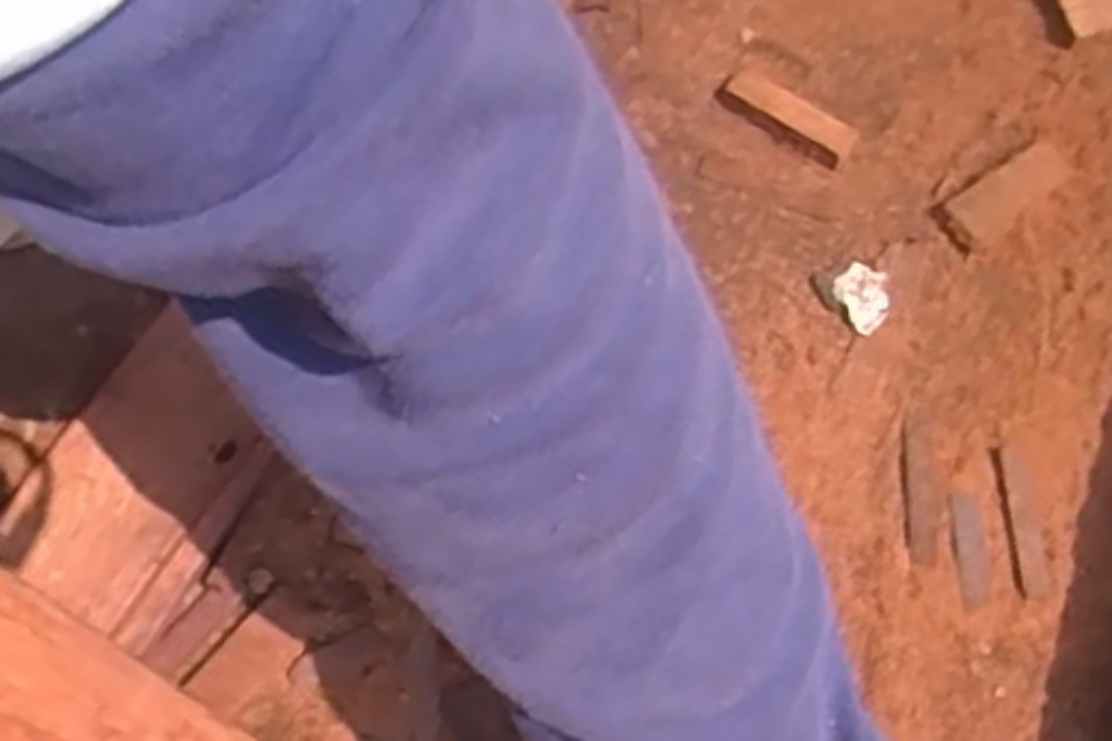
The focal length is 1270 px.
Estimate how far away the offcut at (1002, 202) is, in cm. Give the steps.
Edge pixels: (950, 238), (1063, 153)
True size ≈ 6.7 cm
Size in pixels = √((1063 - 950)² + (238 - 153)²) = 141 px
Distance from the camera = focal length · true size / size in pixels = 1270 · 6.7 / 141 = 60.3 cm
